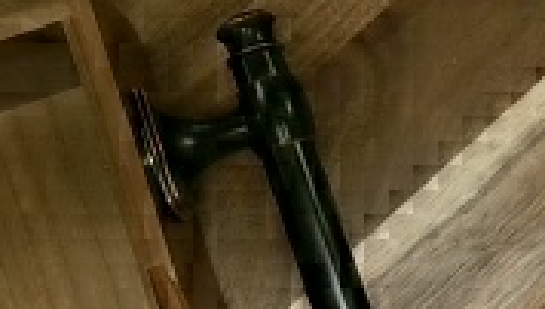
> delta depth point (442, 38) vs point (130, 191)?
Taking point (130, 191) as the reference, point (442, 38) is farther away by 0.09 m.
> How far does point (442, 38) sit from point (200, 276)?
Point (200, 276) and point (442, 38) are 0.16 m apart.
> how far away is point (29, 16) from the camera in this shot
From the viewpoint of this photo, point (29, 16) is 0.35 m away.
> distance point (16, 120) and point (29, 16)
The distance of point (16, 120) from point (29, 16) is about 0.09 m.
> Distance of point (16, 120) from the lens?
Along the camera's viewing axis, point (16, 120) is 0.43 m out.
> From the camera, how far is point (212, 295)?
From where the picture was taken, point (212, 295) is about 0.39 m away.
